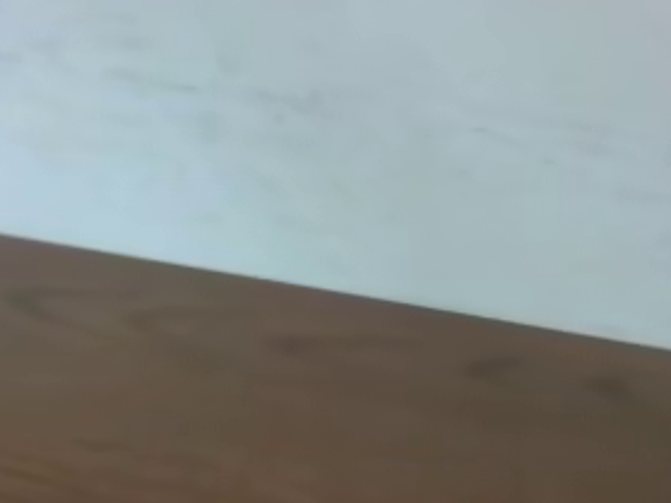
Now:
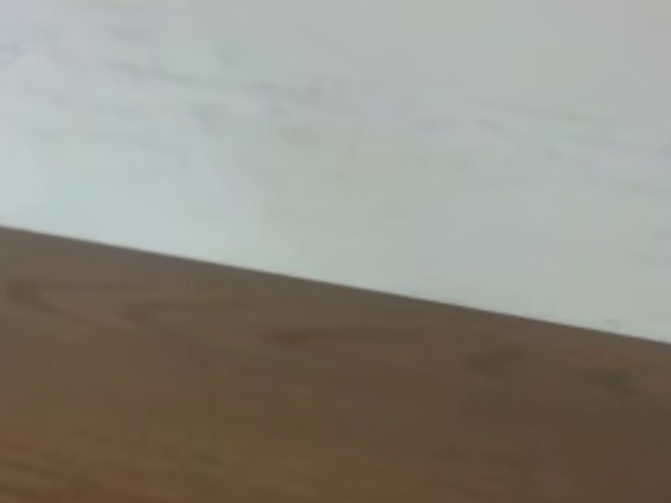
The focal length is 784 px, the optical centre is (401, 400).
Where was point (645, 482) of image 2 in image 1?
[645, 489]
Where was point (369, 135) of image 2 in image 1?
[368, 143]
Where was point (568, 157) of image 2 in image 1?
[567, 165]
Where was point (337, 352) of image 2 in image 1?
[337, 359]
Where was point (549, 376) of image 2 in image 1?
[548, 383]
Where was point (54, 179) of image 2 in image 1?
[54, 187]
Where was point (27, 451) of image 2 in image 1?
[27, 458]
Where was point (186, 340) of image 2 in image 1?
[186, 347]
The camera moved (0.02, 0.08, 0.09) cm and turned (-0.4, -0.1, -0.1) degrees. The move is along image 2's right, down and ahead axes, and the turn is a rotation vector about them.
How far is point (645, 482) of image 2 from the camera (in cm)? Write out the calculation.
Same point in image 1: (645, 489)
Lens distortion: small
Without the rotation = (645, 489) rotated by (0.4, 0.1, 0.1) degrees = (646, 484)
Parallax in y = 484 - 482 = 2 px, too small to triangulate
Depth ≈ 44.6 cm
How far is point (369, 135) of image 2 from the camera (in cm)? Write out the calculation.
Same point in image 1: (368, 143)
Lens distortion: small
Without the rotation = (368, 143) rotated by (0.4, 0.1, 0.1) degrees = (370, 137)
Parallax in y = 137 - 135 = 2 px, too small to triangulate
Depth ≈ 57.1 cm
